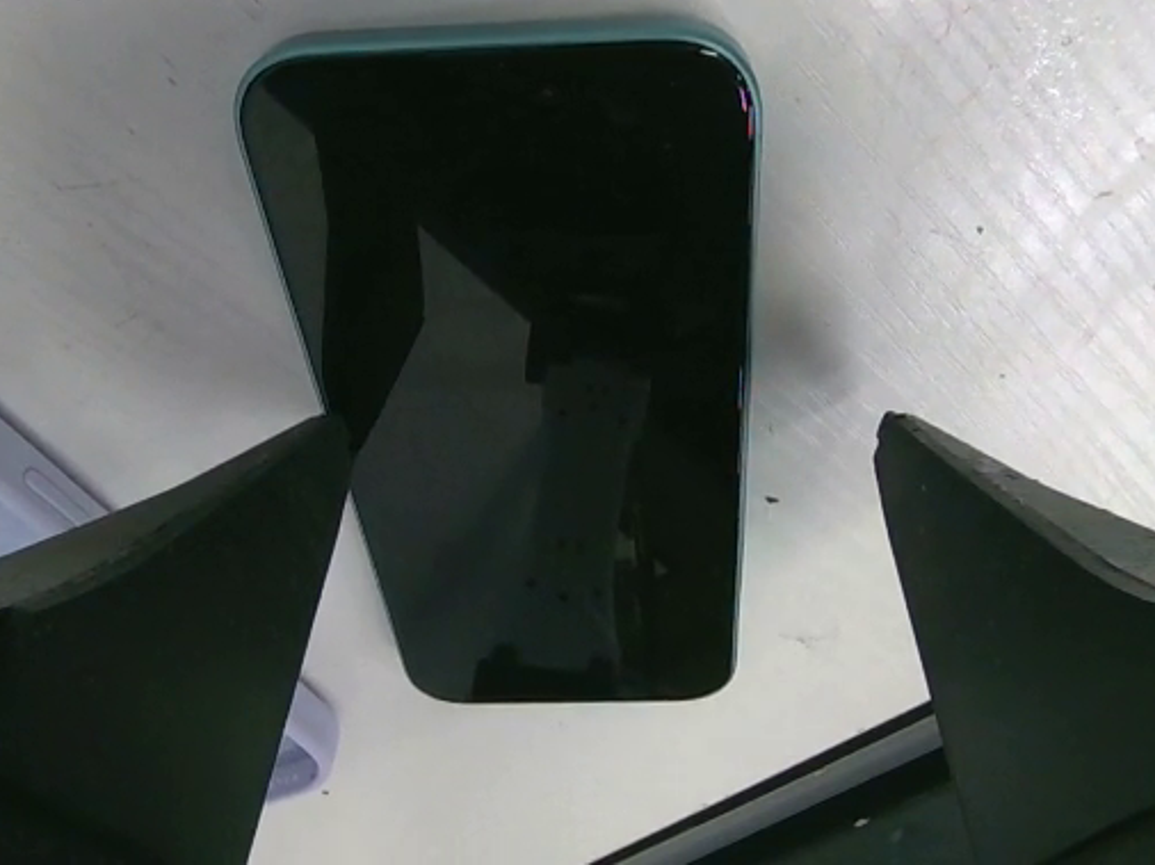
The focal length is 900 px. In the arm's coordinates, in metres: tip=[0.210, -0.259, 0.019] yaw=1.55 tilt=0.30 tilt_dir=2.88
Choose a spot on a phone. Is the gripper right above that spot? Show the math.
Phone: pixel (510, 213)
Going straight down, the gripper lands at: (591, 425)
Gap right in the image ≈ -0.012 m
Gap up in the image ≈ 0.041 m
Image right, in the arm's axes = (cos(yaw), sin(yaw)) = (cos(1.55), sin(1.55)) = (0.021, 1.000)
Image up, in the arm's axes = (-sin(yaw), cos(yaw)) = (-1.000, 0.021)
Move = gap right × image right + gap up × image up = -0.012 × (0.021, 1.000) + 0.041 × (-1.000, 0.021) = (-0.041, -0.011) m
New position = tip + move = (0.210, -0.259) + (-0.041, -0.011) = (0.169, -0.270) m
Distance to move = √((-0.041)² + (-0.011)²) = 0.042 m
Lined up (within 0.02 m)? 0.042 ≥ 0.02, so no
